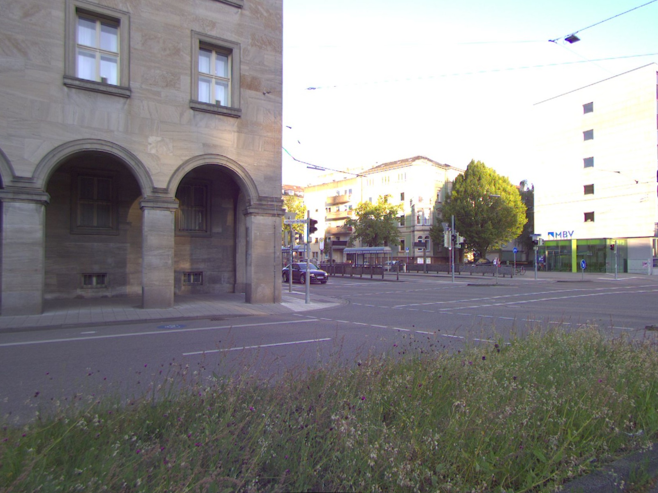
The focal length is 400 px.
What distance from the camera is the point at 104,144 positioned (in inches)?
484

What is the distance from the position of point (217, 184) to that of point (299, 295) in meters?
5.86

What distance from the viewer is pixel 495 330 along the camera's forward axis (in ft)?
29.5

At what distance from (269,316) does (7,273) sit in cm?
730

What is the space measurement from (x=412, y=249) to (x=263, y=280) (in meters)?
50.4

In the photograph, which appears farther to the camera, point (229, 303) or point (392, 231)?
point (392, 231)

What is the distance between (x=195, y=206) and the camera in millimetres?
17366

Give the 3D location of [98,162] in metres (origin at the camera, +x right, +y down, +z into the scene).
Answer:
(-8.73, -3.06, 15.22)

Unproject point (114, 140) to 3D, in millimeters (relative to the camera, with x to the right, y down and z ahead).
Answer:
(-6663, -3153, 12449)

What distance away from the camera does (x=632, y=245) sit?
156 ft

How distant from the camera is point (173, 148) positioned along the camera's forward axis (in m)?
13.4

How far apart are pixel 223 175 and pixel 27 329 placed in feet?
32.4

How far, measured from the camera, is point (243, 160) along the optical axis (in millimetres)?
14604

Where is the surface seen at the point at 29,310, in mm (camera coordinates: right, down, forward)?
(-8451, 1738, 11265)

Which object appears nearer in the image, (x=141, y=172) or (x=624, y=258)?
(x=141, y=172)

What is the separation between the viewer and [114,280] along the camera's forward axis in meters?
15.5

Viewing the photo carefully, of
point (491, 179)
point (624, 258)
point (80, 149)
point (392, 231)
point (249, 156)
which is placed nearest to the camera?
point (80, 149)

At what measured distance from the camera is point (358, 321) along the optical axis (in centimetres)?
1067

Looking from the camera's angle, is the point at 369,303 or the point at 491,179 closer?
the point at 369,303

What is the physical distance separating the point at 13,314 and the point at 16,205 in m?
2.90

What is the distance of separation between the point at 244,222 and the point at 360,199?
57810 mm

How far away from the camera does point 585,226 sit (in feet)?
169

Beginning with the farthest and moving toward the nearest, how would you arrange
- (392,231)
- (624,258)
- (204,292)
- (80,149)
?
1. (392,231)
2. (624,258)
3. (204,292)
4. (80,149)
